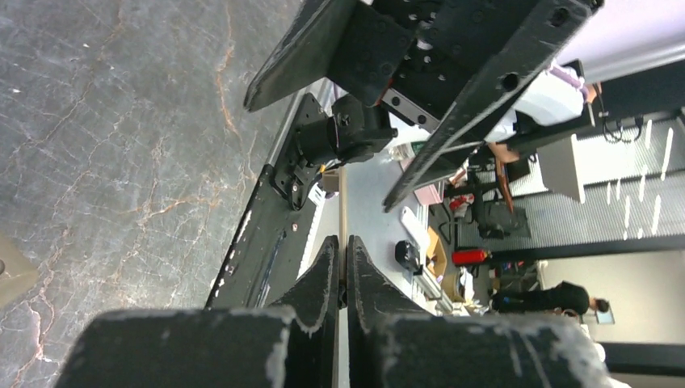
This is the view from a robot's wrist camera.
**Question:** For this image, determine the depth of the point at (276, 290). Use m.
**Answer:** It's 0.440 m away.

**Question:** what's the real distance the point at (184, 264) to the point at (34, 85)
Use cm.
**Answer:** They're about 18.8 cm apart.

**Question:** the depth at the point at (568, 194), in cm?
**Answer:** It's about 98.2 cm away.

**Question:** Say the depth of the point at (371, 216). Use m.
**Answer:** Close to 0.712 m.

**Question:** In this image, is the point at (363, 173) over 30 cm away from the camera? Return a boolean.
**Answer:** True

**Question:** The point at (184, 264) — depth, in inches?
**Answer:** Its depth is about 13.5 in.

